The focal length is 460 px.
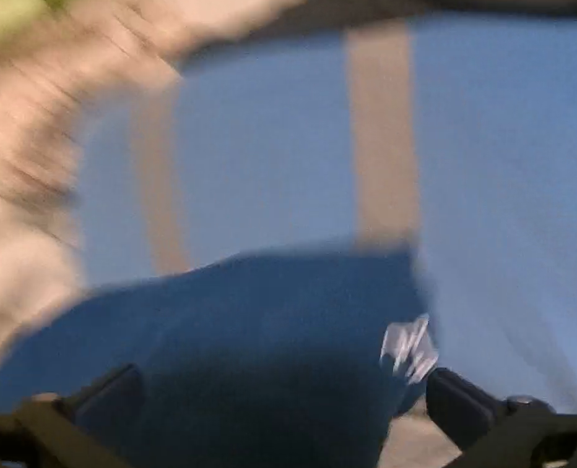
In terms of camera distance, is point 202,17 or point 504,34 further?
point 202,17

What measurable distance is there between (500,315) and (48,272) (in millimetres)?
474

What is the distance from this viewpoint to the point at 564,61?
0.788 ft

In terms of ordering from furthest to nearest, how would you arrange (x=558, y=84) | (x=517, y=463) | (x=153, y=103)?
1. (x=153, y=103)
2. (x=558, y=84)
3. (x=517, y=463)

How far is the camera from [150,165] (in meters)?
0.439

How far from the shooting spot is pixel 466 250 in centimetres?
28.1

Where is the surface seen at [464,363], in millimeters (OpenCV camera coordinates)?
(127, 92, 307)

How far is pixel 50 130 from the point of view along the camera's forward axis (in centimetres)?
50.2

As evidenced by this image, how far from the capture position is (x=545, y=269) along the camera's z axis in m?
0.252

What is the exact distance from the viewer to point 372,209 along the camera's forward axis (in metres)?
0.315

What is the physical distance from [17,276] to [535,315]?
1.669ft

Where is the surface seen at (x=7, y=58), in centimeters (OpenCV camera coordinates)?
(-36.9, -23.8, 49.6)

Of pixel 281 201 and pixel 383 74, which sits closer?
pixel 383 74

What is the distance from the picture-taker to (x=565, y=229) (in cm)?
24.3

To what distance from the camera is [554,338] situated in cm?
25.9

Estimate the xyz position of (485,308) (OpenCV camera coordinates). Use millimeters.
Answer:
(130, 48, 283)

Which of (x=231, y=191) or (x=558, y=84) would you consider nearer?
(x=558, y=84)

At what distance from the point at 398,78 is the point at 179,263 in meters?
0.257

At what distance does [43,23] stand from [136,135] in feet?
0.856

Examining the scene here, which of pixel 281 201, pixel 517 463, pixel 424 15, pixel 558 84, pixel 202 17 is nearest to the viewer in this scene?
pixel 517 463

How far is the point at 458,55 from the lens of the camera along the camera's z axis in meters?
0.273

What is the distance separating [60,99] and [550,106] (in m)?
0.522

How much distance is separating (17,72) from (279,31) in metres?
0.373
